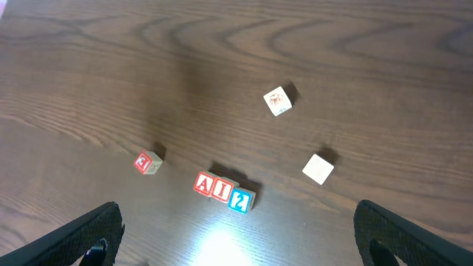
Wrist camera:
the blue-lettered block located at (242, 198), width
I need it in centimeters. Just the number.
3.2
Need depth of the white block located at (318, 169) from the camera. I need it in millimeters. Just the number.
320
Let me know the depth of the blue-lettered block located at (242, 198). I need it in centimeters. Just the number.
34.5
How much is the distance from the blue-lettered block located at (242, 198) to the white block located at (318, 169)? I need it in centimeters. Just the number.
11.3
